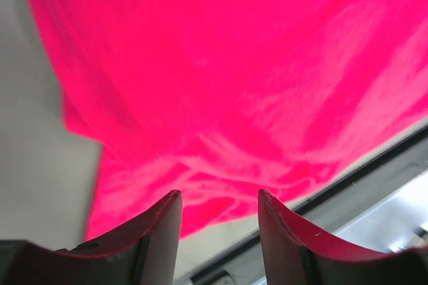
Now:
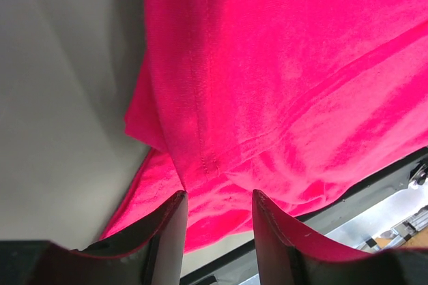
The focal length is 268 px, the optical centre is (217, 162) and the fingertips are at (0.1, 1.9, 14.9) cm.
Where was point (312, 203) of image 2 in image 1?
[301, 187]
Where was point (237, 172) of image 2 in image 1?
[185, 157]
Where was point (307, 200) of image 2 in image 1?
[292, 184]
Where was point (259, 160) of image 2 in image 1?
[213, 145]
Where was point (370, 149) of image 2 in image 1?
[345, 125]
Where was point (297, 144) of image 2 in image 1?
[256, 127]
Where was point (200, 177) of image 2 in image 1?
[143, 163]
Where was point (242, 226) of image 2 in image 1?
[227, 214]
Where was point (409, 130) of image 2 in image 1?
[388, 99]
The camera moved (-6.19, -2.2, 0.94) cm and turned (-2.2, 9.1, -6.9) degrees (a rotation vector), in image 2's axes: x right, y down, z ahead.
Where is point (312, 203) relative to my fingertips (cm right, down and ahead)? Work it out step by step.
Same point in image 1: (301, 187)
Lens distortion: small
Corrected for the turn = (301, 187) rotated by (2.2, -9.1, 6.9) degrees = (253, 183)
Parallax in x = 253 − 312 = -59 px
Pixels from centre = 253 − 217 = 36 px
Depth = (focal length × move right − pixels from centre × move ahead) / parallax = (268 × (-6.19) − 36 × 0.94) / (-59) = (-1658.92 − 33.84) / (-59) = -1692.76 / (-59) = 28.7 cm
Right of the camera ≈ 10.3 cm
Down from the camera ≈ 4.5 cm
From the fingertips = (right, down, depth) − fingertips = (10.3, 4.5, 28.7) − (0.1, 1.9, 14.9) = (10.2, 2.6, 13.8) cm
Would closing now pinch that exact spot? no
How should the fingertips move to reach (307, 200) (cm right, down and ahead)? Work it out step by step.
Same point in image 1: (292, 184)
Lens distortion: small
Corrected for the turn = (292, 184) rotated by (2.2, -9.1, 6.9) degrees = (245, 179)
Parallax in x = 245 − 307 = -62 px
Pixels from centre = 245 − 217 = 28 px
Depth = (focal length × move right − pixels from centre × move ahead) / parallax = (268 × (-6.19) − 28 × 0.94) / (-62) = (-1658.92 − 26.32) / (-62) = -1685.24 / (-62) = 27.2 cm
Right of the camera ≈ 9.3 cm
Down from the camera ≈ 4.0 cm
From the fingertips = (right, down, depth) − fingertips = (9.3, 4.0, 27.2) − (0.1, 1.9, 14.9) = (9.2, 2.1, 12.3) cm
Would closing now pinch that exact spot? no
